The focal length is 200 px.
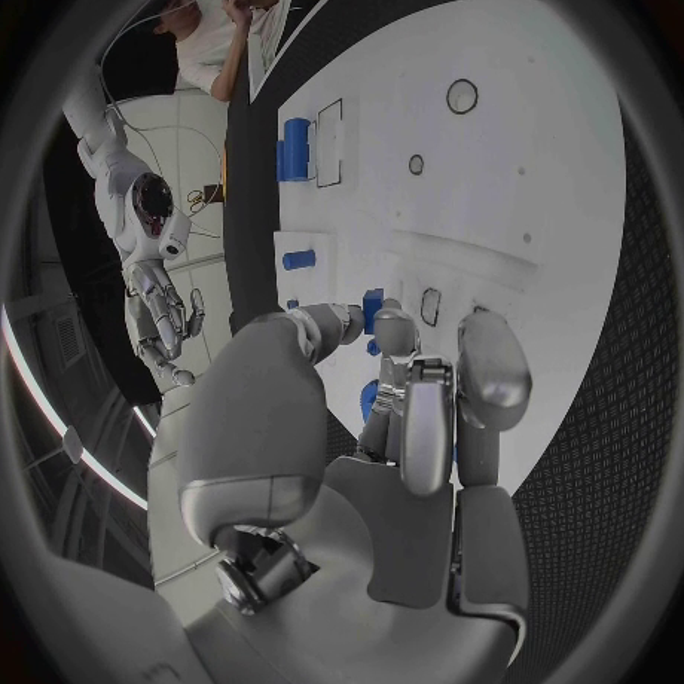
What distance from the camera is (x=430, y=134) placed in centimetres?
10.1

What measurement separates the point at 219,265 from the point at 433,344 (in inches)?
60.58

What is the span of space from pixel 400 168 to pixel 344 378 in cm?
20.4

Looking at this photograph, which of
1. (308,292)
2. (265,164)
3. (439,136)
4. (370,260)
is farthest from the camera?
(265,164)

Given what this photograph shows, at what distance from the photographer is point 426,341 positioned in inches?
5.86

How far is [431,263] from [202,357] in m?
1.914

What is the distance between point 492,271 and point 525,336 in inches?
1.55

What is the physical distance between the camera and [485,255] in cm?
10.3

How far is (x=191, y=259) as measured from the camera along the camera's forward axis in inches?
42.73

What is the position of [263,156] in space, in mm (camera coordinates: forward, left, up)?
(314, 154, 288)

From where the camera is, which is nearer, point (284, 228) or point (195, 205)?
point (284, 228)

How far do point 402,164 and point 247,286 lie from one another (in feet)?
1.928

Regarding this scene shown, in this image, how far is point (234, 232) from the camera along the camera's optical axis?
63.4 centimetres

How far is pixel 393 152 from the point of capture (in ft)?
0.418

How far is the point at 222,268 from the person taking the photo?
1294mm

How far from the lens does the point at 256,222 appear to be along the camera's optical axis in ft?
1.346

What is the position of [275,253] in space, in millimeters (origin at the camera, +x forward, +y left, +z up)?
(306, 107, 115)

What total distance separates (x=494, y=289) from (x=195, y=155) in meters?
1.462

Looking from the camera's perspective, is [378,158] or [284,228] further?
[284,228]

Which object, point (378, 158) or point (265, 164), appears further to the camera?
point (265, 164)

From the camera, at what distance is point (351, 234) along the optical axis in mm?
189

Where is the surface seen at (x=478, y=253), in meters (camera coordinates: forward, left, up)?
(0.107, -0.087, 0.046)

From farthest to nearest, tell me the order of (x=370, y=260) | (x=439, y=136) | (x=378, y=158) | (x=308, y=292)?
(x=308, y=292) > (x=370, y=260) > (x=378, y=158) > (x=439, y=136)
